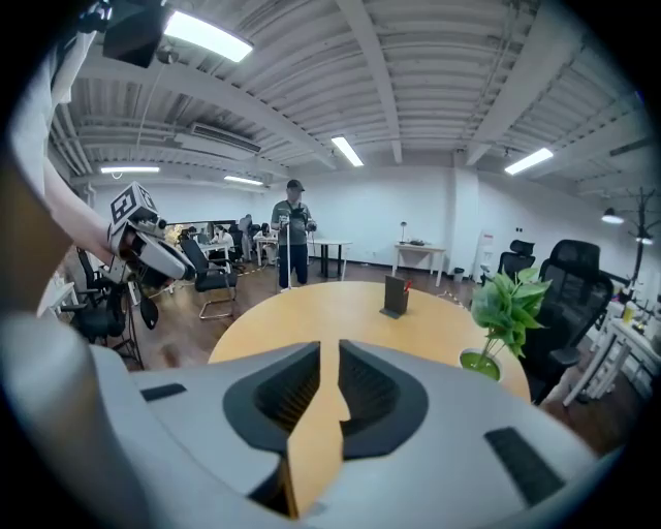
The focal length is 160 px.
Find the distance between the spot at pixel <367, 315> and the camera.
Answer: 59.5 cm.
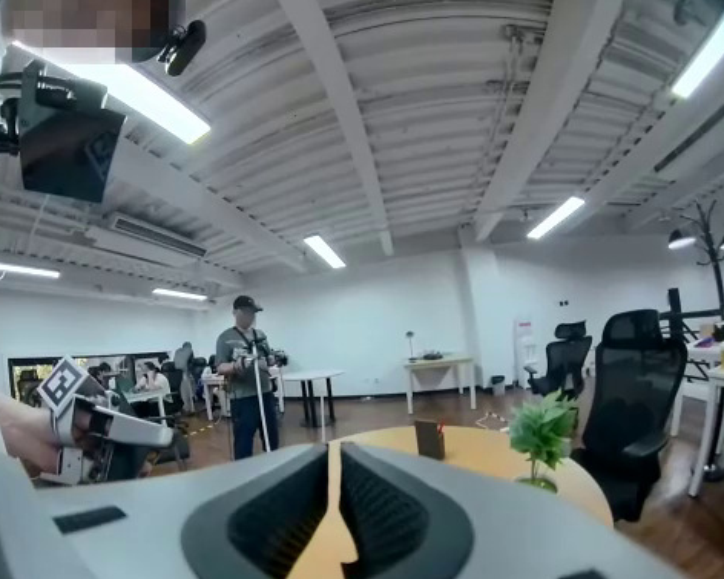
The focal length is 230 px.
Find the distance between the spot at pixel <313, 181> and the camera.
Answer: 256.6 cm.
